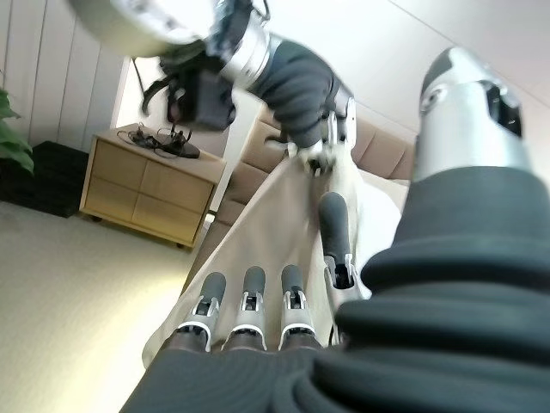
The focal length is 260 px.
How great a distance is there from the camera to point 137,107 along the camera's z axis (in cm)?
121.6

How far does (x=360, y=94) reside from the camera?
1.308 meters

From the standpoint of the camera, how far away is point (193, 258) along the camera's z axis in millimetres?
1039

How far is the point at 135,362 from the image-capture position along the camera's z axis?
0.659m

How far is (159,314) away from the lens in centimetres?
78.9

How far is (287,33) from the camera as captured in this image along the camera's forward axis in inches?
47.54
